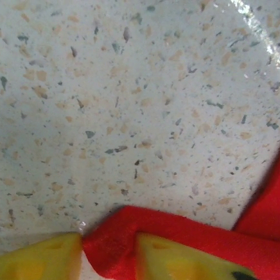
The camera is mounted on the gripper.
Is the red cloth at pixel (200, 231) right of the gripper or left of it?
right
